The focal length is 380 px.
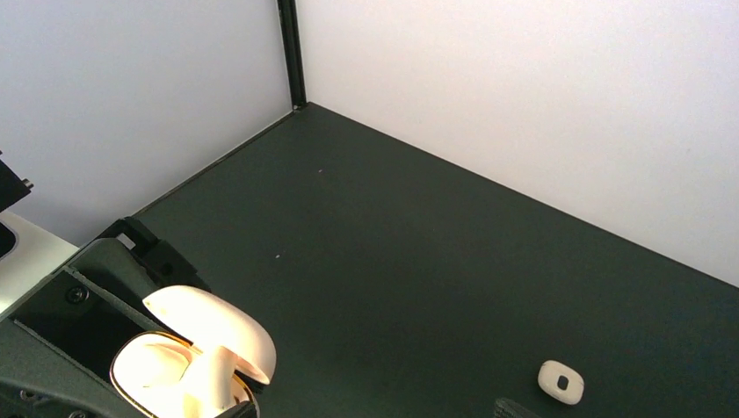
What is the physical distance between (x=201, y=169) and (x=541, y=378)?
0.766 m

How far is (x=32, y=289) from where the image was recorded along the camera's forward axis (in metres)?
0.151

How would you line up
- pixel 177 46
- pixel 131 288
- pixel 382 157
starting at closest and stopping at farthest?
pixel 131 288, pixel 177 46, pixel 382 157

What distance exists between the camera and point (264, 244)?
66.4 cm

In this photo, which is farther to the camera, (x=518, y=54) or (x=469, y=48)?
(x=469, y=48)

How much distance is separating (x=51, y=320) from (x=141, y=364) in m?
0.052

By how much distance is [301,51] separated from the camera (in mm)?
905

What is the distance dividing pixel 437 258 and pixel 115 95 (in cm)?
61.1

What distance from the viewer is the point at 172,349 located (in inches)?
5.20

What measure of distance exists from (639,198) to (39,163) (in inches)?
38.29

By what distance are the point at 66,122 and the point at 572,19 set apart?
78.6 centimetres

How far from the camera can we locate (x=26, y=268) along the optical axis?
15.9 cm

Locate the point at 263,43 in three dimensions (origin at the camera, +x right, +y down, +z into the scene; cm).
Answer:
(-23.8, -37.0, 84.5)

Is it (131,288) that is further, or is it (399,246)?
(399,246)

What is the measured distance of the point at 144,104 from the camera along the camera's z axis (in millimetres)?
680

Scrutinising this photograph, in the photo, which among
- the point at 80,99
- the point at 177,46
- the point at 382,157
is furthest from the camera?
the point at 382,157

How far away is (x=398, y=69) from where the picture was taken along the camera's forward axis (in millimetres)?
770

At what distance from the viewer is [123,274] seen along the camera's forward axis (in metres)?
0.158

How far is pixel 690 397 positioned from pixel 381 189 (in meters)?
0.558

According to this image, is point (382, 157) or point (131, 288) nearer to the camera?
point (131, 288)

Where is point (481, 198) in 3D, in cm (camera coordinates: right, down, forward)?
(21.9, -2.0, 75.0)

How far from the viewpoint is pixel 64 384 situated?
5.14 inches

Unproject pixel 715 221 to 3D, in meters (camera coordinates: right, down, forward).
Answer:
(0.538, 0.020, 0.590)
